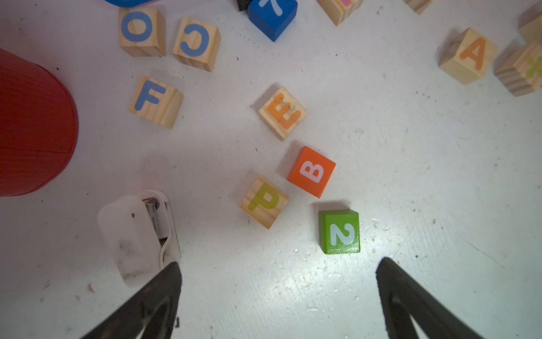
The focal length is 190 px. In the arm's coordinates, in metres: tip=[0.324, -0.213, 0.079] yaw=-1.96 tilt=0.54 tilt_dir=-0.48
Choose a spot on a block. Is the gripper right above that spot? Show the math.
Block: at (264, 201)
Spot straight below the gripper: (267, 234)
Gap right in the image ≈ -0.004 m
Gap up in the image ≈ 0.028 m
Image right, in the arm's axes = (cos(yaw), sin(yaw)) = (cos(-1.96), sin(-1.96)) = (-0.379, -0.925)
Image up, in the arm's axes = (-sin(yaw), cos(yaw)) = (0.925, -0.379)
Move = gap right × image right + gap up × image up = -0.004 × (-0.379, -0.925) + 0.028 × (0.925, -0.379) = (0.027, -0.007) m
New position = tip + move = (0.324, -0.213) + (0.027, -0.007) = (0.351, -0.220) m
Distance to move = √(0.027² + (-0.007)²) = 0.028 m
Lined up (within 0.02 m)? 0.028 ≥ 0.02, so no
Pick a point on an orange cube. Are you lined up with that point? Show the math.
Orange cube: at (313, 168)
Spot straight below the gripper: (267, 234)
Gap right in the image ≈ 0.036 m
Gap up in the image ≈ 0.052 m
Image right, in the arm's axes = (cos(yaw), sin(yaw)) = (cos(-1.96), sin(-1.96)) = (-0.379, -0.925)
Image up, in the arm's axes = (-sin(yaw), cos(yaw)) = (0.925, -0.379)
Move = gap right × image right + gap up × image up = 0.036 × (-0.379, -0.925) + 0.052 × (0.925, -0.379) = (0.034, -0.053) m
New position = tip + move = (0.324, -0.213) + (0.034, -0.053) = (0.358, -0.266) m
Distance to move = √(0.034² + (-0.053)²) = 0.063 m
Lined up (within 0.02 m)? 0.063 ≥ 0.02, so no
